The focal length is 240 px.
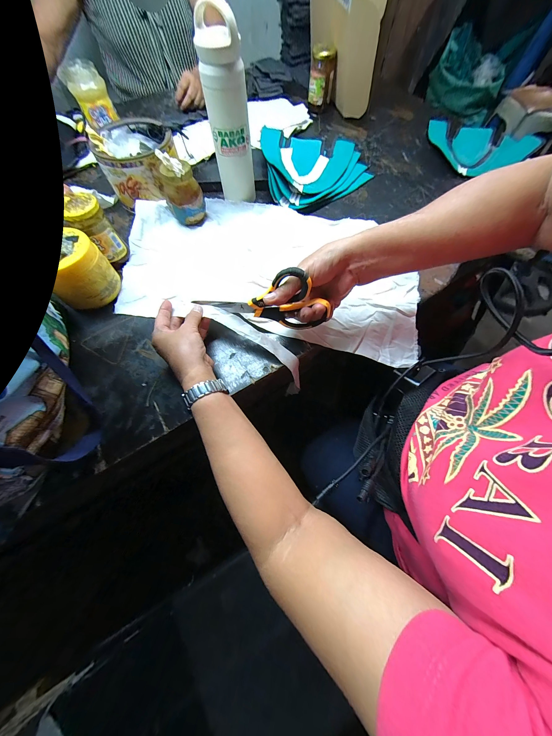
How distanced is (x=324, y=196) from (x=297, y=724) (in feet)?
2.965

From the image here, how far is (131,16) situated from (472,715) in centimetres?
142.7

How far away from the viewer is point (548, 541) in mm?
128

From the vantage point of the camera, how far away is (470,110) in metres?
1.187

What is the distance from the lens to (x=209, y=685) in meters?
0.378

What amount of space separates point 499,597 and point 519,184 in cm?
34.5

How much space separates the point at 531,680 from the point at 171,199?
2.119 ft

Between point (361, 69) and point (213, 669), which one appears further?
point (361, 69)

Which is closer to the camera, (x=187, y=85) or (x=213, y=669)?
(x=213, y=669)

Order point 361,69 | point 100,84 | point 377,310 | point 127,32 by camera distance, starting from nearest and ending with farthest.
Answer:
point 377,310
point 100,84
point 361,69
point 127,32

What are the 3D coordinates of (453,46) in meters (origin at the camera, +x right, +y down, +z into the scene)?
(0.826, -1.494, 1.095)

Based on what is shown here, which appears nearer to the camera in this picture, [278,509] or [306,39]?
[278,509]

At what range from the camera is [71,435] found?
0.309m

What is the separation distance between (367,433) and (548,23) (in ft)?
6.450

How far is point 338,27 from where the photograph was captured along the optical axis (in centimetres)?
53.9

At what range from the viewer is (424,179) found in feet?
1.765

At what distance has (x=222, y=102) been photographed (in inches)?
14.35

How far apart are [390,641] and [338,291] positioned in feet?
0.997

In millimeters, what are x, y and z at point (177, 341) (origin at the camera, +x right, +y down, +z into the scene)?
(-123, -34, 295)

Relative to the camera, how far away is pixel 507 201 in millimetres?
236

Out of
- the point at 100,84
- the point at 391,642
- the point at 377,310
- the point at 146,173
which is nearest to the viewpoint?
the point at 391,642

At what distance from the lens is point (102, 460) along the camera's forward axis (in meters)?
0.306

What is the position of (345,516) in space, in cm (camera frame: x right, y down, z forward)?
(11.1, 23.7, 37.6)
